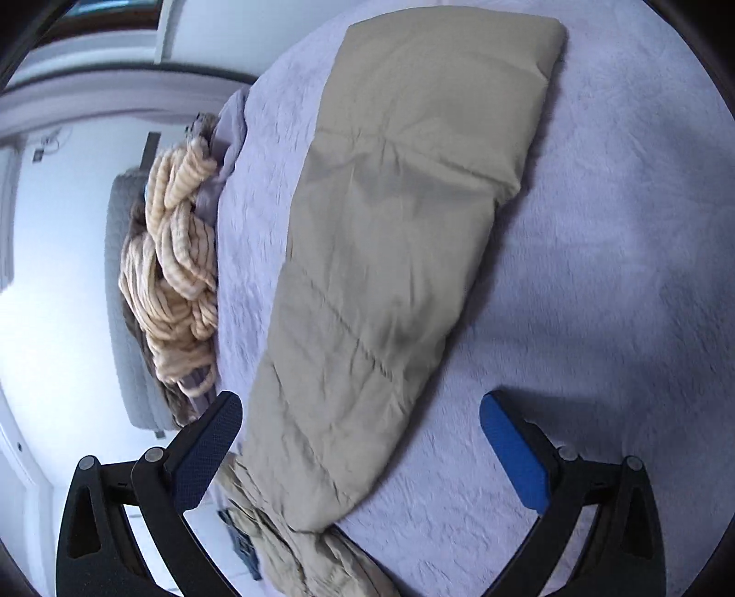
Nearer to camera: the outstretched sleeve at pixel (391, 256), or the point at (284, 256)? The outstretched sleeve at pixel (391, 256).
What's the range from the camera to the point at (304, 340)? ~19.6 cm.
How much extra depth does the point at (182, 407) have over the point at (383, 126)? ~45.5 cm.
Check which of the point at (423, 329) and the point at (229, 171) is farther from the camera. The point at (229, 171).
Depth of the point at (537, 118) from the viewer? ~7.2 cm.
